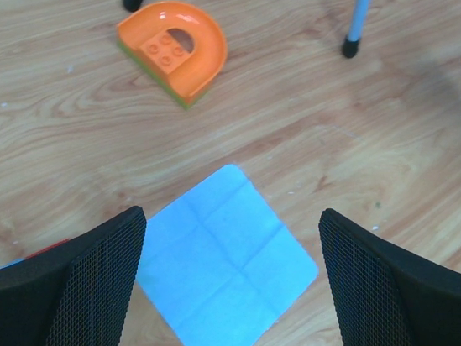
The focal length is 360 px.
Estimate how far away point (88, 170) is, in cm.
31.3
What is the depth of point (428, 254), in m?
0.38
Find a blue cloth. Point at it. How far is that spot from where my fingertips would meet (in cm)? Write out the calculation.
Where the fingertips would meet: pixel (229, 214), depth ≈ 14.9 cm
Blue cloth: pixel (225, 275), depth ≈ 31.6 cm
Forward = object depth − fingertip depth = 31.6 − 14.9 = 16.7 cm
Right of the fingertips ≈ -0.4 cm
Down from the fingertips ≈ 7.4 cm
Straight-line distance = √(forward² + right² + down²) = √(16.7² + (-0.4)² + 7.4²) = 18.3 cm
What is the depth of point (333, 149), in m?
0.39
